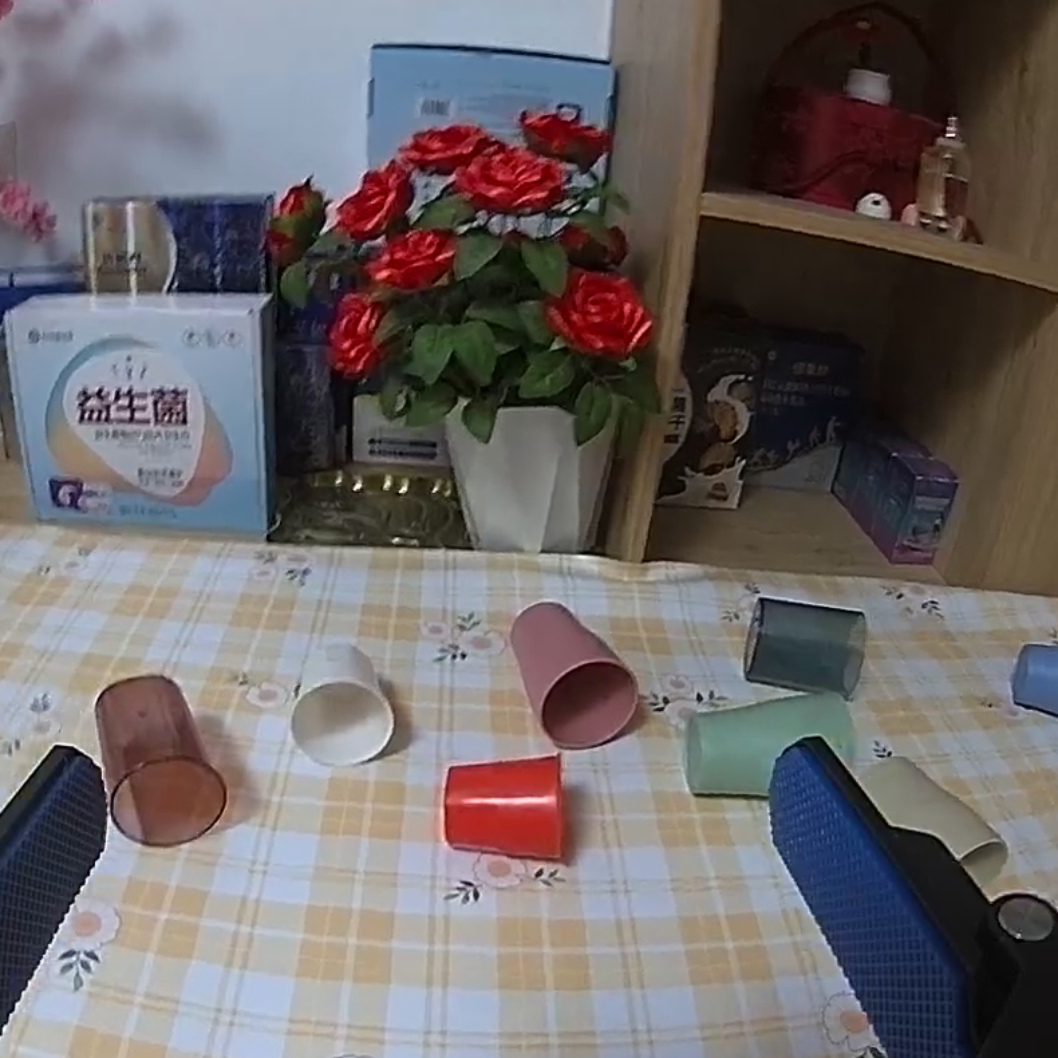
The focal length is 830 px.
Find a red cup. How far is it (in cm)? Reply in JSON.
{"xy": [501, 808], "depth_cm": 43.9}
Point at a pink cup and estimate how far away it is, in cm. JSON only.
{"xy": [575, 706], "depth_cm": 58.1}
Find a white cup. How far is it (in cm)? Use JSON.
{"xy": [344, 718], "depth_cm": 52.7}
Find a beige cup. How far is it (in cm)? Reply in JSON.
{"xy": [903, 790], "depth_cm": 44.2}
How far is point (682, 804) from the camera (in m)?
0.505
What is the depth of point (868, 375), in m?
1.005
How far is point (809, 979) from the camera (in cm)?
37.5
